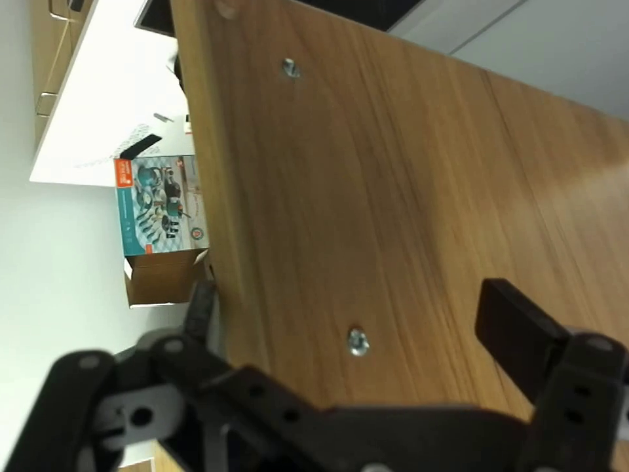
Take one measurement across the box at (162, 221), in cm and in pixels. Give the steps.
True size ≈ 42.1 cm
Opposite edges: (156, 156), (171, 303)
Apparent size = √((171 − 156)² + (303 − 156)²) = 148 px
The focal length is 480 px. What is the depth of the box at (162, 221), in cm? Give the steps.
Distance from the camera = focal length × true size / apparent size = 480 × 42.1 / 148 = 136.5 cm
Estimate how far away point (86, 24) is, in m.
0.891
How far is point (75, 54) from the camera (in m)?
0.966
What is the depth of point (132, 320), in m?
1.482
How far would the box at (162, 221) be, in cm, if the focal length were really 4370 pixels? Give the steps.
Distance from the camera = focal length × true size / apparent size = 4370 × 42.1 / 148 = 1243.1 cm
